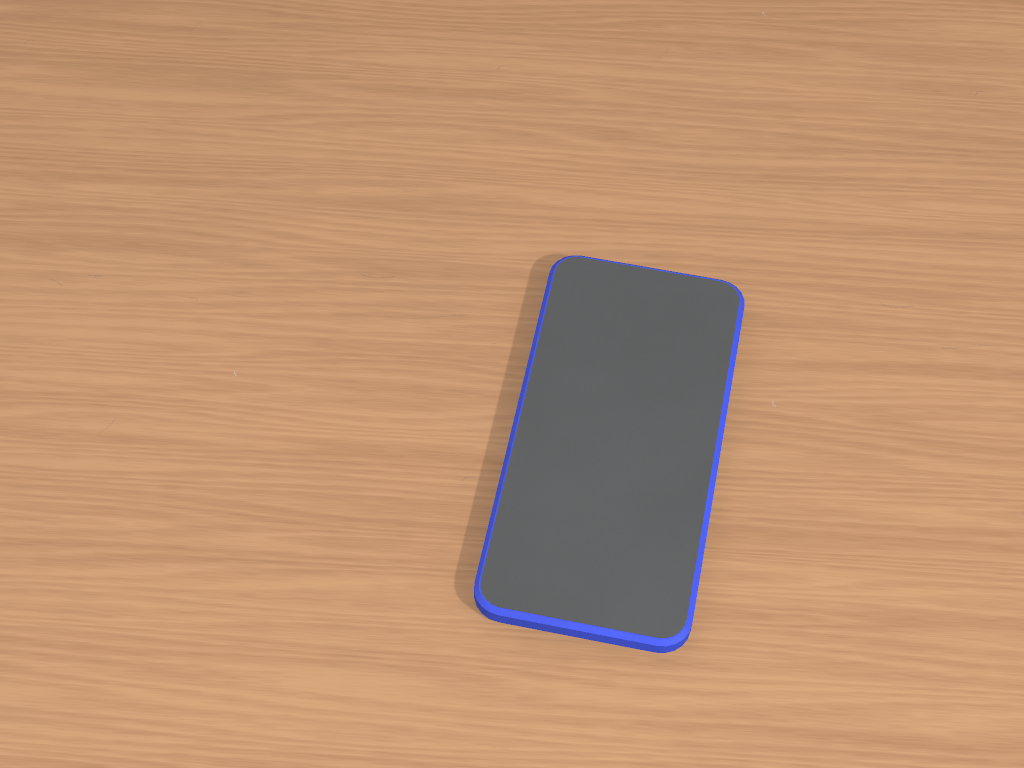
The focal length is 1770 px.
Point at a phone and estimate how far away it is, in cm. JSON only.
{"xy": [613, 456], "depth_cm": 58.0}
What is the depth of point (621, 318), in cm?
61.0
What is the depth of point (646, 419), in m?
0.588
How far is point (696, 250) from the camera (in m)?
0.637
